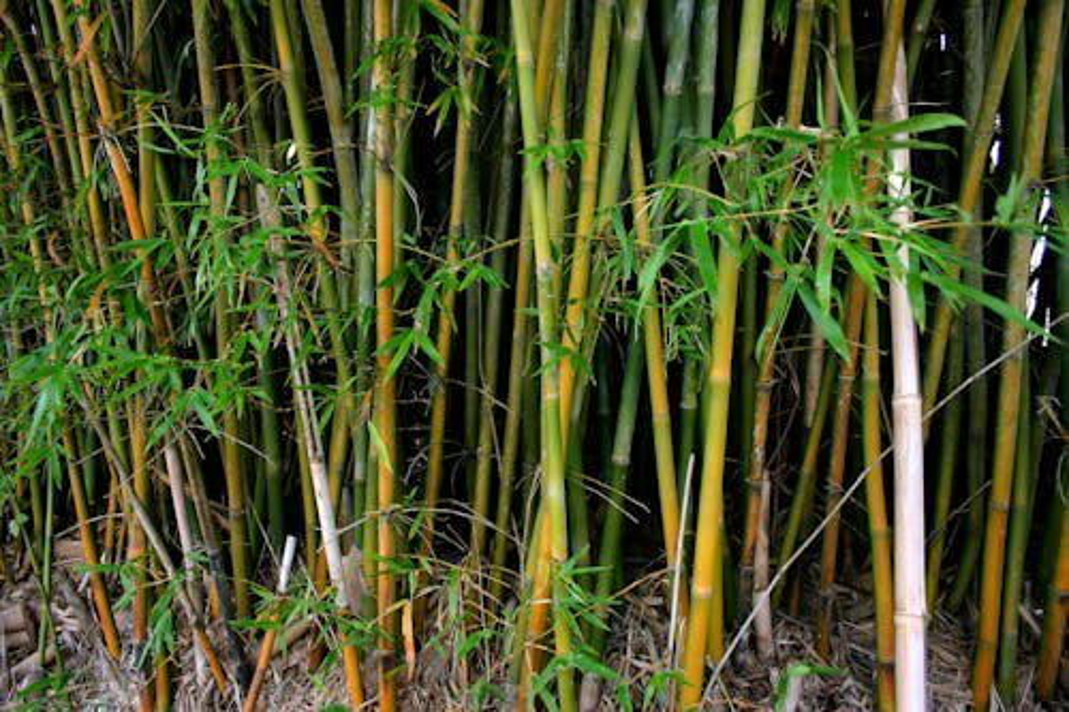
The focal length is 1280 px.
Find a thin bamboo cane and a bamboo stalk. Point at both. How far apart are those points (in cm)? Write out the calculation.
Thin bamboo cane: at (313, 439), depth ≈ 261.6 cm
Bamboo stalk: at (907, 439), depth ≈ 239.1 cm
Difference across the image ≈ 115.2 cm
Depth difference = 261.6 − 239.1 = 22.5 cm
Total distance = √(difference across the image² + depth difference²) = √(115.2² + 22.5²) = 117.4 cm
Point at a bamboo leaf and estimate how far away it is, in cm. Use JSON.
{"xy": [824, 321], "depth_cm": 201.3}
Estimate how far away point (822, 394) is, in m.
2.720
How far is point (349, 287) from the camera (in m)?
2.723
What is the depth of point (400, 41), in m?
2.394
